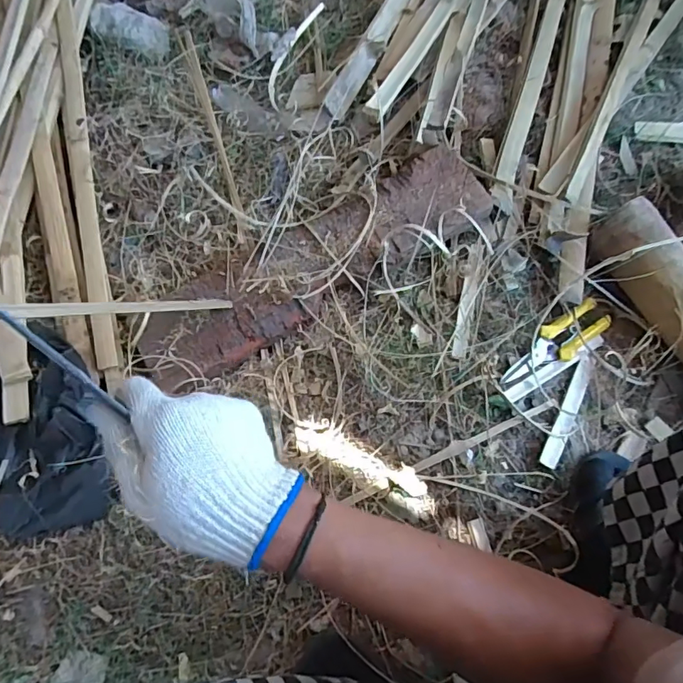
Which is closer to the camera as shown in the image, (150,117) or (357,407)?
(357,407)

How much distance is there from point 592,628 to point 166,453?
280 mm

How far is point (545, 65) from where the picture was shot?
738 mm

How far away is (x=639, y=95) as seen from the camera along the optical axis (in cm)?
72.9

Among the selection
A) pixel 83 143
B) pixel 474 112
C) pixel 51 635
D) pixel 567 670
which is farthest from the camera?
pixel 474 112

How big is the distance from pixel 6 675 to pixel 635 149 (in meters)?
1.04

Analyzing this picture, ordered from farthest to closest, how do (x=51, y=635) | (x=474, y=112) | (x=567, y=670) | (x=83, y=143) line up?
(x=474, y=112) > (x=83, y=143) > (x=51, y=635) > (x=567, y=670)

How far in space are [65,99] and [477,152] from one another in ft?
1.99

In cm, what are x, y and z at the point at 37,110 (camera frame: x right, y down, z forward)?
(-42.8, -32.5, 69.9)

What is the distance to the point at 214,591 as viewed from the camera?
0.56 metres

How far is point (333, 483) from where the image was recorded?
0.59 metres

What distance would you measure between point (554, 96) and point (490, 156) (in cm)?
16.2

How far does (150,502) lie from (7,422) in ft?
1.22

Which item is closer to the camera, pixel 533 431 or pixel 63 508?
pixel 63 508

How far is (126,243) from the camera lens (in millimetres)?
675

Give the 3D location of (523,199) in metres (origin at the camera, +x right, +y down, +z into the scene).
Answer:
(0.247, -0.192, 0.673)

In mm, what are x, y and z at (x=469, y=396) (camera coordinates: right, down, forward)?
(162, 70, 631)

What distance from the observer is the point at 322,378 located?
63.6 centimetres

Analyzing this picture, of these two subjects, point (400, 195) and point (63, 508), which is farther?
point (400, 195)

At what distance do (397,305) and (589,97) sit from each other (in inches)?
17.32

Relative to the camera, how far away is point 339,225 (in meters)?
0.65

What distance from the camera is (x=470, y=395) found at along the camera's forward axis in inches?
24.87

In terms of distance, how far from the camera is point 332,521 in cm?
31.3
